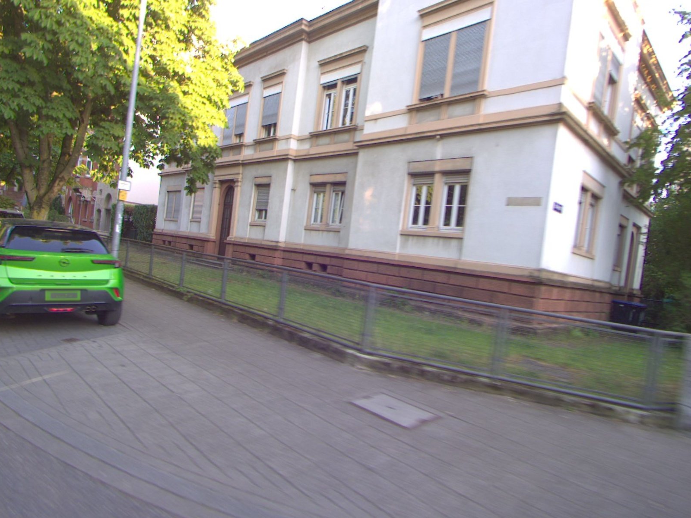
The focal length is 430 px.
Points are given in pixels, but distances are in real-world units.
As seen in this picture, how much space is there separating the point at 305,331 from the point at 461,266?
5445 millimetres

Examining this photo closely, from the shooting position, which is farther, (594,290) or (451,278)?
(594,290)

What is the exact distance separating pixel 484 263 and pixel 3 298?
358 inches

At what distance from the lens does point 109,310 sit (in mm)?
6594

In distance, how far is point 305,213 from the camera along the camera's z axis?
53.9ft

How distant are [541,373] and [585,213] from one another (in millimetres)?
7152

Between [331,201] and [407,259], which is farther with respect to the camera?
[331,201]

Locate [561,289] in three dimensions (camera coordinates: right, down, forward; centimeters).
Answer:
(516, 69, 1011)

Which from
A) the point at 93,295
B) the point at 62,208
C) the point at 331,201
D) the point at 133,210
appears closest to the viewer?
the point at 93,295

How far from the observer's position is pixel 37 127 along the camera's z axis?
11785 millimetres

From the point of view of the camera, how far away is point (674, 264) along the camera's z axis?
42.4ft

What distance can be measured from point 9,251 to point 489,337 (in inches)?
293

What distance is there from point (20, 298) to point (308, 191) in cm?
1158

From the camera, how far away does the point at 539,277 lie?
927cm

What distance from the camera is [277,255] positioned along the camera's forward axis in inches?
664

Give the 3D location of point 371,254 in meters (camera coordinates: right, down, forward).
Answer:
(0.78, -0.15, 12.93)

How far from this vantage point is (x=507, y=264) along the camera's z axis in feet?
32.5

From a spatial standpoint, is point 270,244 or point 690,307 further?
point 270,244

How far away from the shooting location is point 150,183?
34.1 metres

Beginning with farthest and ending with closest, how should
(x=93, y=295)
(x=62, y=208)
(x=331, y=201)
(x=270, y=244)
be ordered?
1. (x=62, y=208)
2. (x=270, y=244)
3. (x=331, y=201)
4. (x=93, y=295)

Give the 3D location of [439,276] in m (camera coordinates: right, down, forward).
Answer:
(2.48, 0.46, 11.13)

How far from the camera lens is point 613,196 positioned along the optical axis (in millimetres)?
12645

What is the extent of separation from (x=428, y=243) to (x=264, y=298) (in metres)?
4.69
